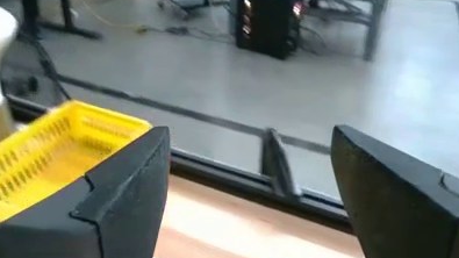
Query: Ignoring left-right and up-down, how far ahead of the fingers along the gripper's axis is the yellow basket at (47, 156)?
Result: 10.0 inches.
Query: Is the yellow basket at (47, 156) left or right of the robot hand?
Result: Left.
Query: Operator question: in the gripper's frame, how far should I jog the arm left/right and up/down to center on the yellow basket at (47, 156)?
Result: 7.9 inches left / 6.6 inches down.
